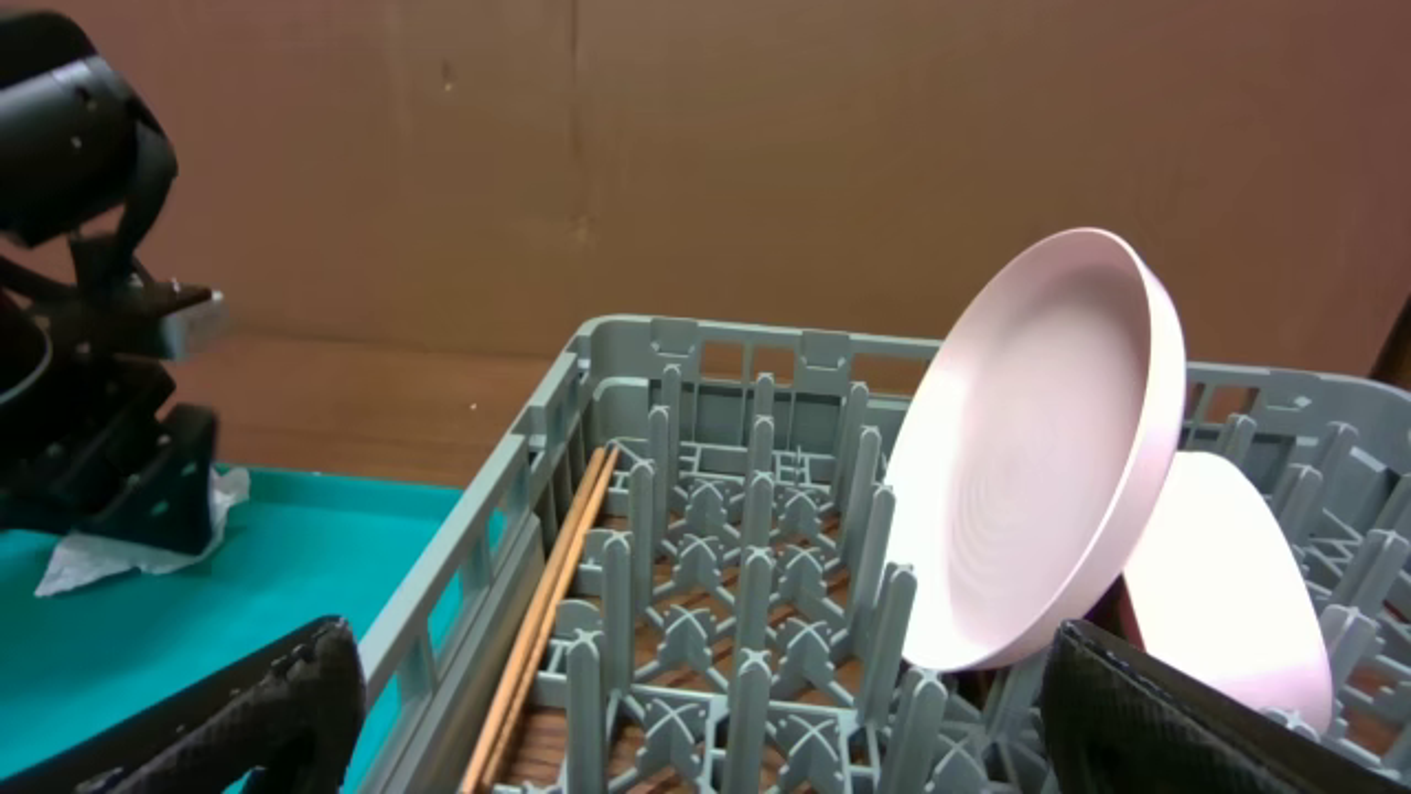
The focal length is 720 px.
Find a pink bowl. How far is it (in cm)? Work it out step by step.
Pixel: (1224, 585)
Edge pixels: (1140, 629), (1301, 575)
Apparent size = √((1301 - 1140)² + (629 - 575)²) = 170 px
Real size ≈ 5.3 cm
Depth = focal length × real size / apparent size = 720 × 5.3 / 170 = 22.4 cm
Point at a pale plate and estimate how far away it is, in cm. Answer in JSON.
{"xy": [1037, 442], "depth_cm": 28.6}
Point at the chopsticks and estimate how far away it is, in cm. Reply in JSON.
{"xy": [552, 585], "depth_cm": 33.4}
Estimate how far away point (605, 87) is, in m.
0.535
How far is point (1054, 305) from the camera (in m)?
0.307
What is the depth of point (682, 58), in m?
0.522
